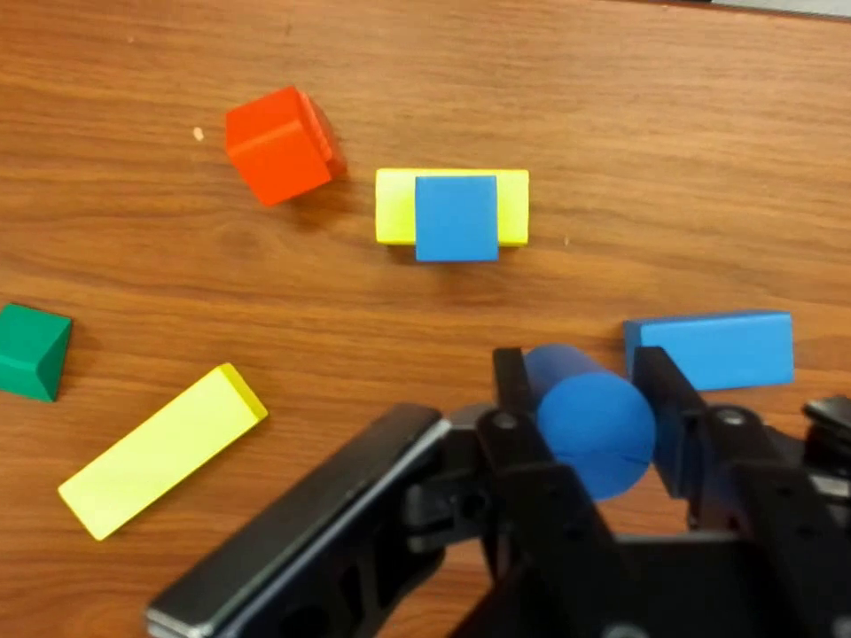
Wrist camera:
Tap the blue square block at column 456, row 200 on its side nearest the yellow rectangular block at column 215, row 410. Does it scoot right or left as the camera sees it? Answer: Right.
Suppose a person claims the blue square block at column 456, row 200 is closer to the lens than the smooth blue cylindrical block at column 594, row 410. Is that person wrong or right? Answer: Wrong.
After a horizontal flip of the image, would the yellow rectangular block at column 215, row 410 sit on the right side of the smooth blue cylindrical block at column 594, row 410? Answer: Yes.
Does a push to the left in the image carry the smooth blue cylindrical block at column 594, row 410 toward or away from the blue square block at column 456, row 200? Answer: Toward.
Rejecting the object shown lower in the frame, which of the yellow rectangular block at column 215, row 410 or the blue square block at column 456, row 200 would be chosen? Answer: The blue square block.
